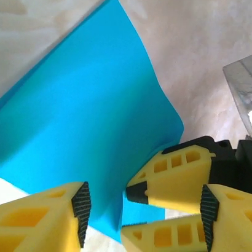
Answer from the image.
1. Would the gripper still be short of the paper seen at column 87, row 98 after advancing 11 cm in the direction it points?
no
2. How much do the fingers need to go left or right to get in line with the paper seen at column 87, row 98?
From here, 31 mm to the left.
